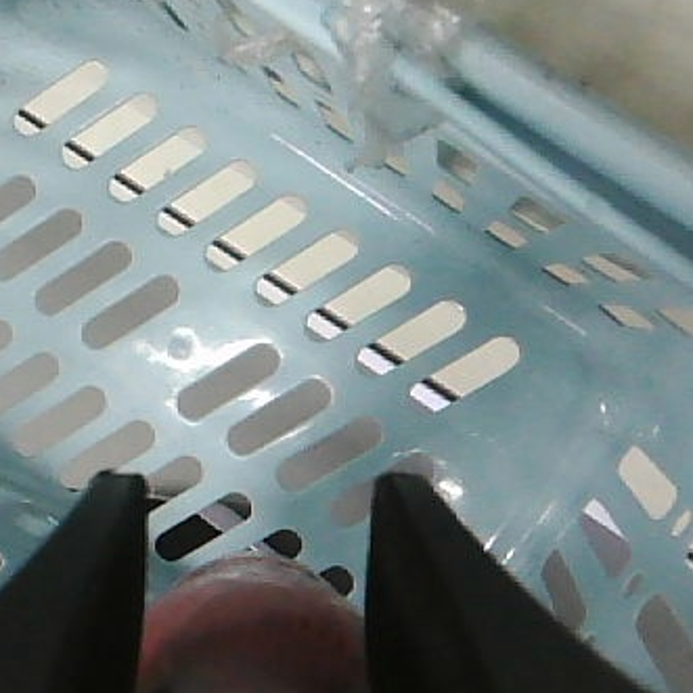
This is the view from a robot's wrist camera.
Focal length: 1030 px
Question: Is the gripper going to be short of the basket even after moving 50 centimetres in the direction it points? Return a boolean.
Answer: false

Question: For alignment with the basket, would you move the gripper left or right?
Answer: left

